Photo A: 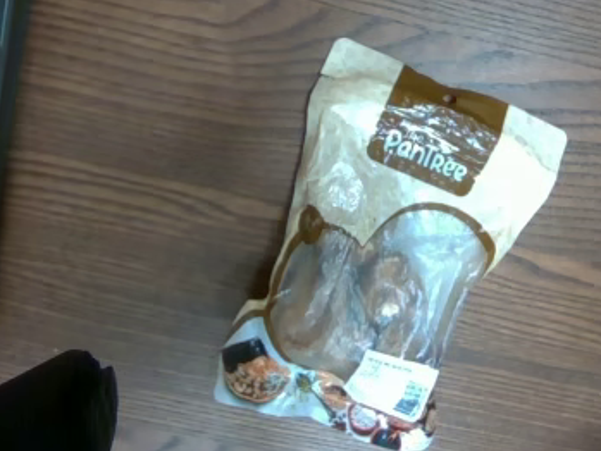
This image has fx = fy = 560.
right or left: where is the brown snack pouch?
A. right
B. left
A
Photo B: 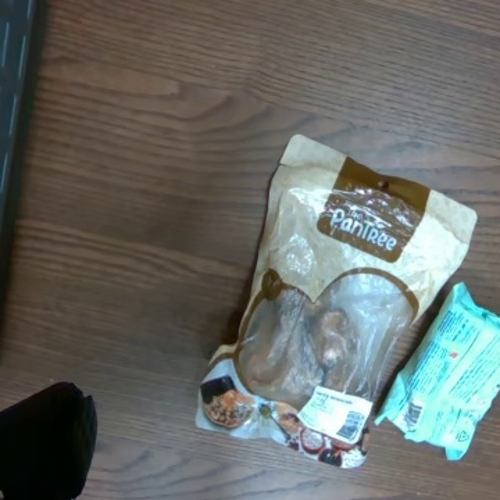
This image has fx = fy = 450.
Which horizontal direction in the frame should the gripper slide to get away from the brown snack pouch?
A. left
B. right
A
